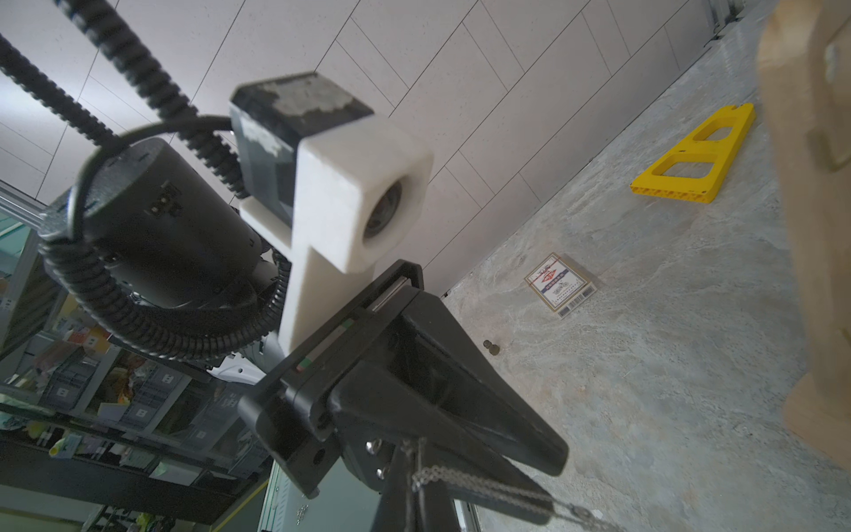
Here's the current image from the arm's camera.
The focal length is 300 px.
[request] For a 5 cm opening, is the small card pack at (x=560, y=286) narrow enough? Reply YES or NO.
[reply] NO
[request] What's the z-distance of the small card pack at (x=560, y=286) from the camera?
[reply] Around 42.9 cm.
